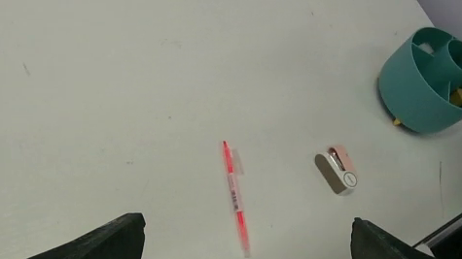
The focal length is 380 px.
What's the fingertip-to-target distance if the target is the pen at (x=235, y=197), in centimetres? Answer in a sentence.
Distance is 29.8 cm.
